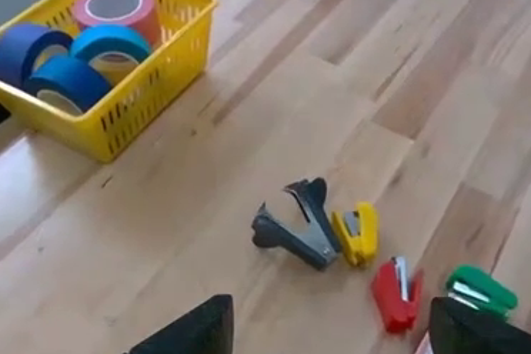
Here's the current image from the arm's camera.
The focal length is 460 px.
(1) In the camera image, does the pink-red roll located at (x=114, y=6) fail to be on the gripper's right?
Solution: yes
(2) After mirroring the image horizontally, which of the two has the smaller x coordinate, the dark grey staple remover located at (x=319, y=244) or the pink-red roll located at (x=114, y=6)?
Solution: the dark grey staple remover
(3) After a pan to centre the basket located at (x=103, y=90) that goes twice as far as needed, on which side of centre does the basket located at (x=103, y=90) end up, left or right?
Solution: right
(4) Of the left or right border of the picture, which does the basket located at (x=103, y=90) sit nearer to?
Solution: left
